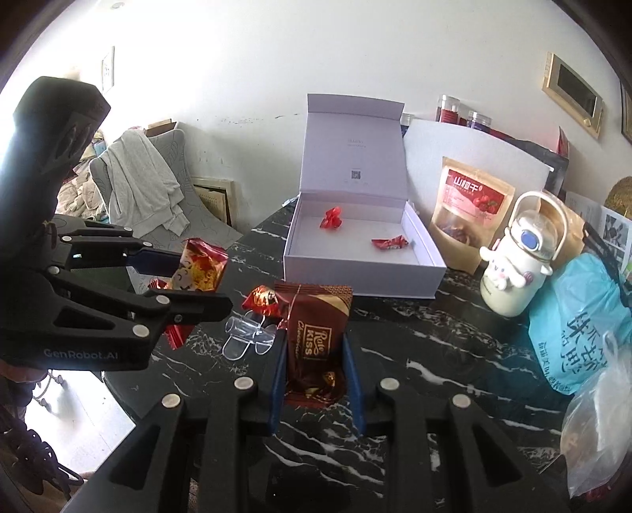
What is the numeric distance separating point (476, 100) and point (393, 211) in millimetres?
426

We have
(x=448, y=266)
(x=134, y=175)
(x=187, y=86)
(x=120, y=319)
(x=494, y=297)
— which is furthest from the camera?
(x=187, y=86)

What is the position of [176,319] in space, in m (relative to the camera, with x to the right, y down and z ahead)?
(-0.070, 0.024, 0.107)

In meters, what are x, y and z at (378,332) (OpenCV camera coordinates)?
(0.079, 0.074, 0.286)

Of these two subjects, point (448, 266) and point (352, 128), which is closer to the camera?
point (448, 266)

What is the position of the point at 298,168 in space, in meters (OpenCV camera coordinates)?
(-0.055, -0.360, 0.783)

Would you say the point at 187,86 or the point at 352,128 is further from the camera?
the point at 187,86

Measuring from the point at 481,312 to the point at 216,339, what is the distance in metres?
0.38

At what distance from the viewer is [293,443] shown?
0.600ft

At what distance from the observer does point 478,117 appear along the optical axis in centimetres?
35.8

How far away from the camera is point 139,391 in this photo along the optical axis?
19.9 cm

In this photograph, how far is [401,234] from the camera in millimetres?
461

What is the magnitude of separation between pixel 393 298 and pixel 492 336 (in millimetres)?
167

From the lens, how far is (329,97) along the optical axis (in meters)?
0.44

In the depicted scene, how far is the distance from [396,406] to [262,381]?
0.05m

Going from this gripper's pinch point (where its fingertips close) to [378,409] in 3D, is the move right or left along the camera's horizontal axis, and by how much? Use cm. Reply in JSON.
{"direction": "right", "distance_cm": 2.0}

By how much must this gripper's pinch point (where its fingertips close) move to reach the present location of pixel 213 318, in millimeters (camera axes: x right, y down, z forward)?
(-61, -9, 5)

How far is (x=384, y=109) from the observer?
1.497 feet

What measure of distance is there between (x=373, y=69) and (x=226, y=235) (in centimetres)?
81.1

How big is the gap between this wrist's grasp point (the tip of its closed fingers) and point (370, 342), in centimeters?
16.7

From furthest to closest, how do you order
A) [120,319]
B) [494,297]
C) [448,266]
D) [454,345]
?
[448,266], [494,297], [454,345], [120,319]

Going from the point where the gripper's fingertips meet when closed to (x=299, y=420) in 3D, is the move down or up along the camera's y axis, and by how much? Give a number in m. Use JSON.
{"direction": "down", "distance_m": 0.105}

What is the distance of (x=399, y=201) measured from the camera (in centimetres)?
46.5

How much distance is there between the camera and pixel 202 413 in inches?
2.51

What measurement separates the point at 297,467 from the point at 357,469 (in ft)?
0.18

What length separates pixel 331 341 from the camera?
117 mm
